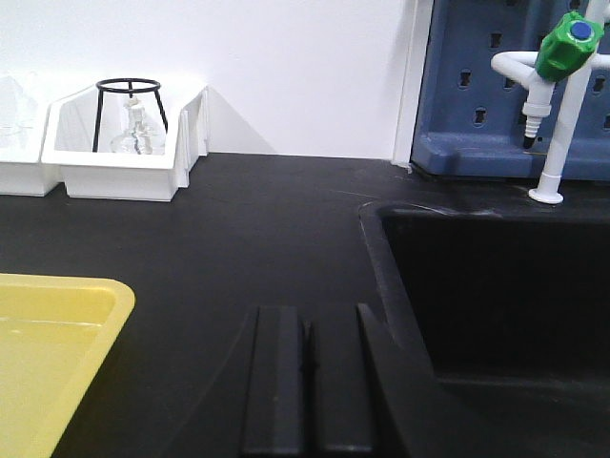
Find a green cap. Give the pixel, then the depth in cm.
[562, 57], 41.0 centimetres
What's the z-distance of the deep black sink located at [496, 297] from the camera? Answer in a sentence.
The deep black sink located at [496, 297] appears at a camera distance of 65.6 centimetres.
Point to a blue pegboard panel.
[477, 86]
